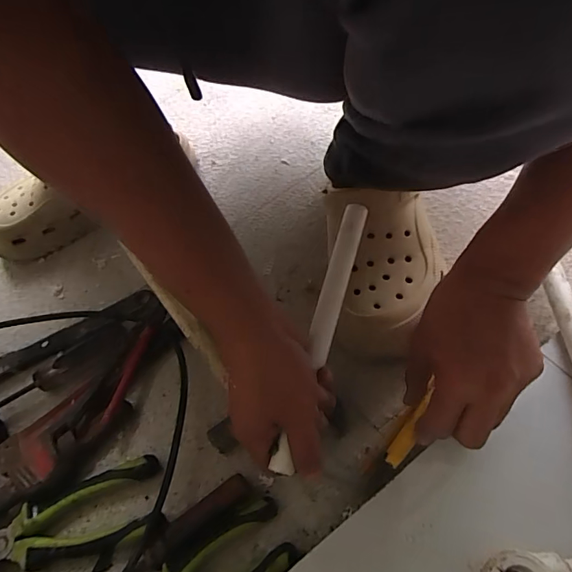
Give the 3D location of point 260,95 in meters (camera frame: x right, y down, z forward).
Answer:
(-0.037, -0.284, 0.666)

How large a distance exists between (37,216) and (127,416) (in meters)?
0.280

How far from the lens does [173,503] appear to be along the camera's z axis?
0.384 m

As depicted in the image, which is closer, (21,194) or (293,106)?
(21,194)

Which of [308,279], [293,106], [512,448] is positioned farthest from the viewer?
[293,106]

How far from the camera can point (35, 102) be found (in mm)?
263

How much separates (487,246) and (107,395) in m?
0.370

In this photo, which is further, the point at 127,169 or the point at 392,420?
the point at 392,420

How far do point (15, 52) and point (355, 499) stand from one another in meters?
0.390

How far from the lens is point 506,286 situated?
302 mm

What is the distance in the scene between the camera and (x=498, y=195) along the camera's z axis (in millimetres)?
496

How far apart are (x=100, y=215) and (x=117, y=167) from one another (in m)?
0.033

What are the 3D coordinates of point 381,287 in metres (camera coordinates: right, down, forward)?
(0.090, 0.002, 0.407)

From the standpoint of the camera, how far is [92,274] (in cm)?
54.3

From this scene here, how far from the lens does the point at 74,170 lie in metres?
0.277

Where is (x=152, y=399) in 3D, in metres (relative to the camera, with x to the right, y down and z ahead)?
(-0.136, 0.116, 0.443)

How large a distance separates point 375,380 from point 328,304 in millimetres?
93

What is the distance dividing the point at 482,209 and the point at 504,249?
8.45 inches

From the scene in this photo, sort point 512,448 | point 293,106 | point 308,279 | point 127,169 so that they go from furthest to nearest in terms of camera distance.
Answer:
point 293,106 → point 308,279 → point 512,448 → point 127,169

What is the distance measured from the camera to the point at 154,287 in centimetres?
46.8

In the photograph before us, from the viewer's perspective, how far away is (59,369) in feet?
1.487

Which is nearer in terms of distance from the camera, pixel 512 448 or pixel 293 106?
pixel 512 448

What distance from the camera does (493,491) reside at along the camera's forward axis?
0.328 meters
